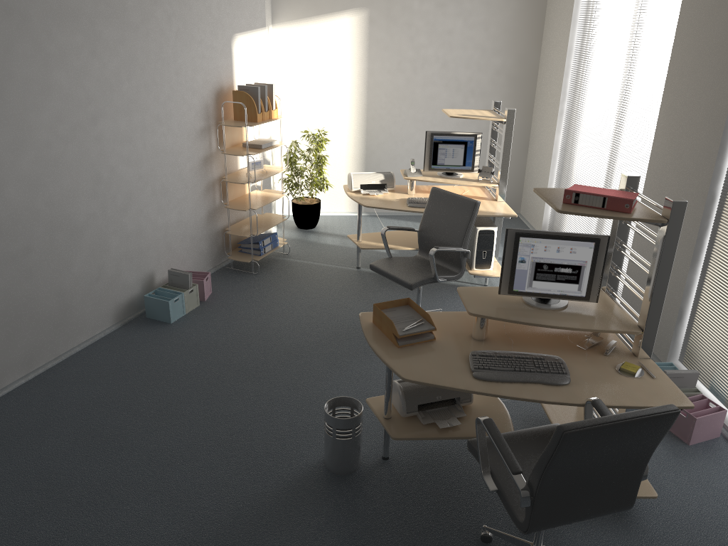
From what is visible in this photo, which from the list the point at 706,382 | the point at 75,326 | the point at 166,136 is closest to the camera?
the point at 706,382

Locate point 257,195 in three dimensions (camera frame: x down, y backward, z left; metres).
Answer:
(-0.76, -6.13, 1.03)

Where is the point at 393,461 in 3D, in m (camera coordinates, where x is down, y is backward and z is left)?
(1.06, -3.55, -0.17)

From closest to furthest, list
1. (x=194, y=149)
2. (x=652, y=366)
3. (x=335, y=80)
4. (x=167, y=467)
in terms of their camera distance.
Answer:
(x=652, y=366) → (x=167, y=467) → (x=194, y=149) → (x=335, y=80)

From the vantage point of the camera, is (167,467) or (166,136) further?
(166,136)

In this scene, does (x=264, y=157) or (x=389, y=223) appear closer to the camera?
(x=264, y=157)

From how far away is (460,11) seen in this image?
688cm

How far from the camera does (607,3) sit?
559 centimetres

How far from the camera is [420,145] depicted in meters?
7.43

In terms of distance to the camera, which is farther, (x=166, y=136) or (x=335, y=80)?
(x=335, y=80)

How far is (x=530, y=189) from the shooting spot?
7471 mm

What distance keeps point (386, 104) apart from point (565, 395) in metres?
5.04

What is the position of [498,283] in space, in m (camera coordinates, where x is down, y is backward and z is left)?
(0.10, -5.89, -1.25)

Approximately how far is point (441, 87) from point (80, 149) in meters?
4.23

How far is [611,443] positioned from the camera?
2.27 m

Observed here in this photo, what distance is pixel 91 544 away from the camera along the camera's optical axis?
295 centimetres

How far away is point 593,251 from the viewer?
3.23 meters

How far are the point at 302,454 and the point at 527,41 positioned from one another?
5467 millimetres

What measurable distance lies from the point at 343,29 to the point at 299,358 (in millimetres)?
4026

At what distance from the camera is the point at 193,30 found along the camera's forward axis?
5.13m

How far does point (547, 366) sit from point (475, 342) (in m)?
0.40

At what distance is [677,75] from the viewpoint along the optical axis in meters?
4.38

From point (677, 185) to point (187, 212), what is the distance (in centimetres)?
387
